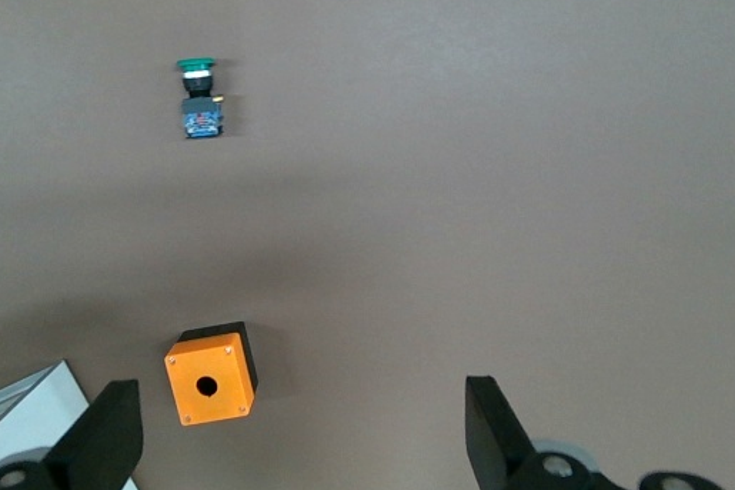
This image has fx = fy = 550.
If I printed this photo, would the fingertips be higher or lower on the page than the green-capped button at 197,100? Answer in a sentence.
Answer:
The fingertips are lower in the photo.
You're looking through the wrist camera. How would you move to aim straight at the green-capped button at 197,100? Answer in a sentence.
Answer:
Shift 5.0 inches to the left and 3.9 inches up.
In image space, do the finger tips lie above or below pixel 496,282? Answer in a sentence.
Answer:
The finger tips appear below pixel 496,282 in the shot.
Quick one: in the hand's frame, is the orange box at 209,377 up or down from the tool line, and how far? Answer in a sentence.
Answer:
In the gripper frame, the vertical correction needed to align with the orange box at 209,377 is 7.2 inches down.
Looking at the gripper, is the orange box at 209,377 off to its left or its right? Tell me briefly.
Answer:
left
